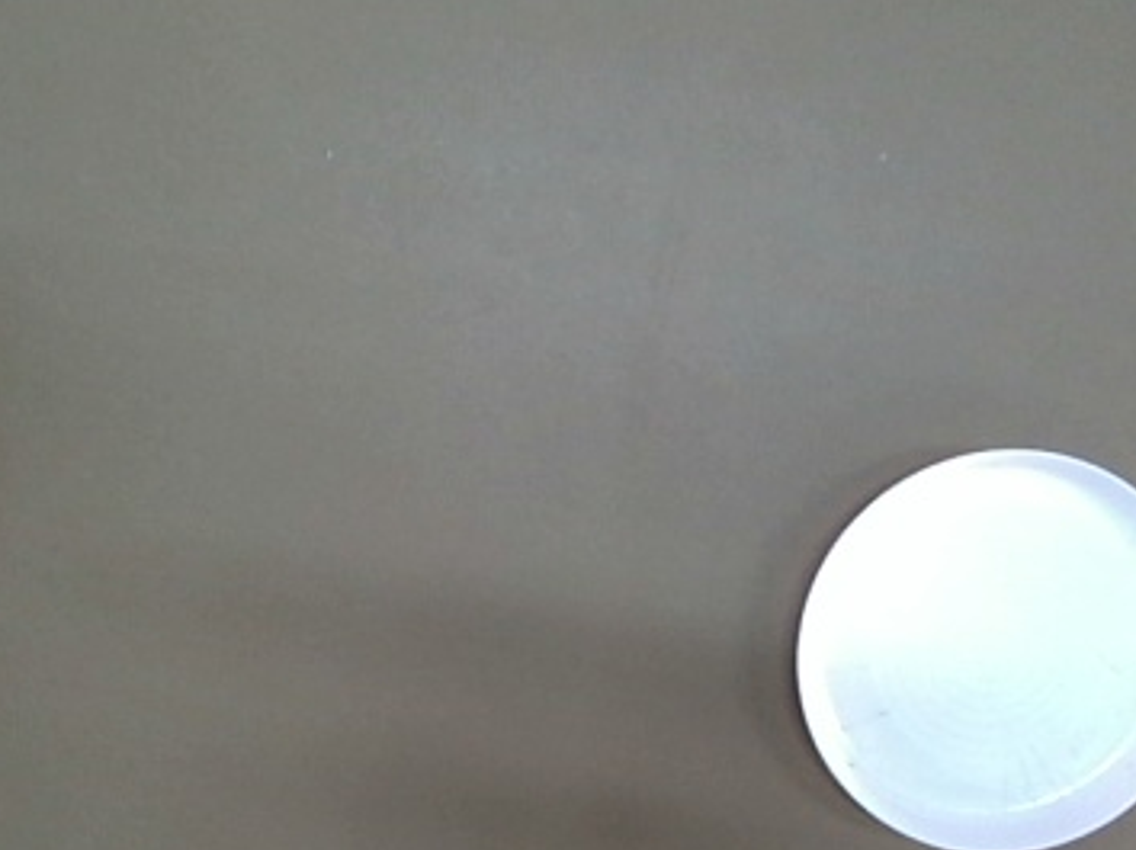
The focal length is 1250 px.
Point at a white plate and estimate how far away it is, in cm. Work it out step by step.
Location: (1006, 620)
Opposite edges: (915, 475), (1092, 827)
Apparent size = √((1092 - 915)² + (827 - 475)²) = 394 px
Real size ≈ 18.3 cm
Distance = focal length · real size / apparent size = 1250 · 18.3 / 394 = 58.1 cm
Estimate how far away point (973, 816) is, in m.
0.573
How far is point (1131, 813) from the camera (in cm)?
58.4
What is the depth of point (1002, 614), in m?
0.566
